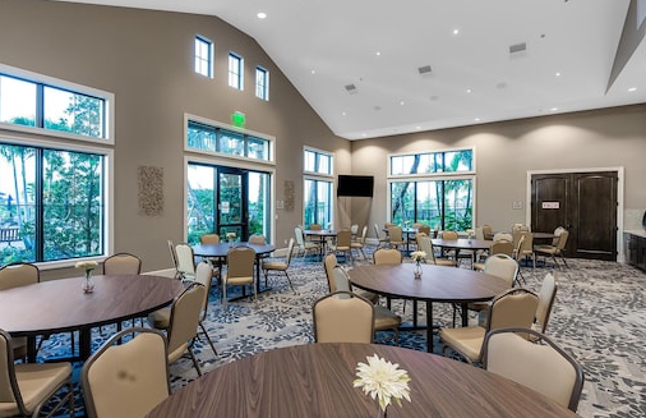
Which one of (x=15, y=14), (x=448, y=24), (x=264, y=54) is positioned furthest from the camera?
(x=264, y=54)

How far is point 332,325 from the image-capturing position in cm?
238

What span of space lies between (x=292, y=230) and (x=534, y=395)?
8908 millimetres

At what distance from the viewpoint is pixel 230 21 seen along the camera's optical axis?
7875 mm

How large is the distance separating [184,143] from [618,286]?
8.78 meters

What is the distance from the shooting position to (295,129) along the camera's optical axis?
10.3 metres

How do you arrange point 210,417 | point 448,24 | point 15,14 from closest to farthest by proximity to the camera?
point 210,417
point 15,14
point 448,24

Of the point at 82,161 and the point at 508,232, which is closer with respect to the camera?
the point at 82,161

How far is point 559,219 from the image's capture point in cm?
1011

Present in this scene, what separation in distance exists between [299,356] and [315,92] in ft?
31.5

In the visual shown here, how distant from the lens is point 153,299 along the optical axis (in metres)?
2.71

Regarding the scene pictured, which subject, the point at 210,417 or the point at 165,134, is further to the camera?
the point at 165,134

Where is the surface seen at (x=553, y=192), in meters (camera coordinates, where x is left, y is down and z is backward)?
(-6.48, -0.48, -10.18)

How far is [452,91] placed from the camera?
9.30m

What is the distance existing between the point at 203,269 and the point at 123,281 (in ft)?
2.58

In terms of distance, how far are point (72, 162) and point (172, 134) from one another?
1.88 m

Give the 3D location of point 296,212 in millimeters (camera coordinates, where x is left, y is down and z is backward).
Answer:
(831, 111, -10320)

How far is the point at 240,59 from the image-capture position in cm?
843

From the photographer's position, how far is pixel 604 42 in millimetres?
7072

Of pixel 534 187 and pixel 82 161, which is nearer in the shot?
pixel 82 161

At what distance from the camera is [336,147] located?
41.2 feet

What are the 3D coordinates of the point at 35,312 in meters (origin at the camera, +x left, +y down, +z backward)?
(2.06, 0.74, -2.31)

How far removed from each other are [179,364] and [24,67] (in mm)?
4917
